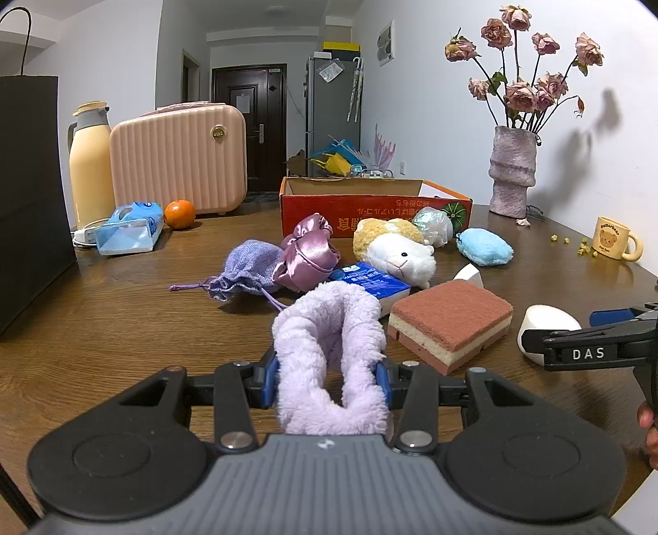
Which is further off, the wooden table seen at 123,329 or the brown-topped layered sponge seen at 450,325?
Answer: The more distant is the wooden table.
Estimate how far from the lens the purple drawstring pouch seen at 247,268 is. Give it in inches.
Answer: That's 11.7 in.
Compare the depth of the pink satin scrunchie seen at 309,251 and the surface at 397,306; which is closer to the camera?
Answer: The surface at 397,306, I think.
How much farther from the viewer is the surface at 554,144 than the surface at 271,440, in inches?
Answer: Approximately 24.7 in.
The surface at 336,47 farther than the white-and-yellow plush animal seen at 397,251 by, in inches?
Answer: Looks like 90.2 in.
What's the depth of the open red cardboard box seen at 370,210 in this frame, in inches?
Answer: Its depth is about 18.4 in.
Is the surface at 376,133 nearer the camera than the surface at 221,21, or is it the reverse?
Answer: The surface at 376,133, it seems.
